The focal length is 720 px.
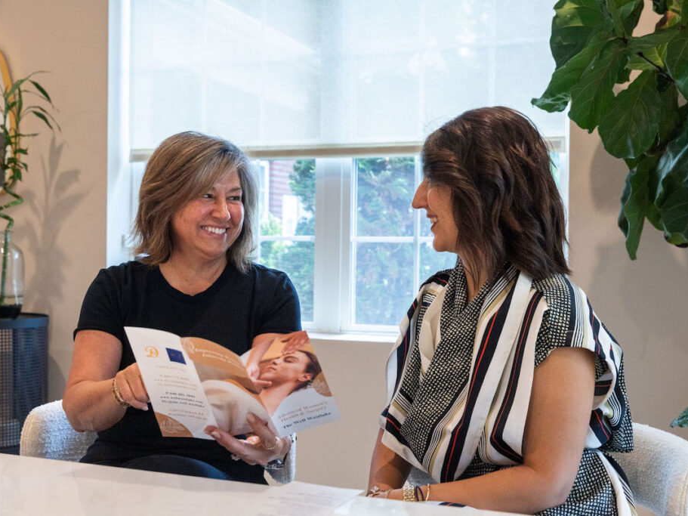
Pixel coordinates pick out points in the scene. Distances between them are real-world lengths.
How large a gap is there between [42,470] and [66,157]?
242 cm

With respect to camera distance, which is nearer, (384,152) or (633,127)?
(633,127)

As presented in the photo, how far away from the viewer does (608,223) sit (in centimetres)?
252

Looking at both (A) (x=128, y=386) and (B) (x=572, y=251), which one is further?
(B) (x=572, y=251)

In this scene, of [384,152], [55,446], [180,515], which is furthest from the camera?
[384,152]

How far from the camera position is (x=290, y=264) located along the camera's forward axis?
3206 mm

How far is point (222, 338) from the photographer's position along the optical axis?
6.00ft

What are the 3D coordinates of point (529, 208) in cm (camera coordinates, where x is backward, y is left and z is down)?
(-136, -35, -9)

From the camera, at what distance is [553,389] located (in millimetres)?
1244

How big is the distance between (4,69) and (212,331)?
2365 millimetres

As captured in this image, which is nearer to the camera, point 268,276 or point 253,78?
point 268,276

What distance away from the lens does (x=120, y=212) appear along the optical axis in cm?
339

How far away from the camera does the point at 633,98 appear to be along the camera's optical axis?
73.2 inches

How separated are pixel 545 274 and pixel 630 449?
0.38 meters

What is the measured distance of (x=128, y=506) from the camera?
1056 mm

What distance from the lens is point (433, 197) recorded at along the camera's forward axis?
145cm

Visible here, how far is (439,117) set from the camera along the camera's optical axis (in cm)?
280

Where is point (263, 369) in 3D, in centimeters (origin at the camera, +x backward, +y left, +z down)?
(-125, 14, 19)

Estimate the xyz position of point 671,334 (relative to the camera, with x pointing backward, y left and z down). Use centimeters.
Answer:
(-245, -111, 26)

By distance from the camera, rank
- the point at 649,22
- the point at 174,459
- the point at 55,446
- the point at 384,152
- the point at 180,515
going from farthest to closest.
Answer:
the point at 384,152, the point at 649,22, the point at 55,446, the point at 174,459, the point at 180,515

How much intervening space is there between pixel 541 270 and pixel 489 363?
0.67 feet

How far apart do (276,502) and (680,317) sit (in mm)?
1847

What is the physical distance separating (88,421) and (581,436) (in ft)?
3.52
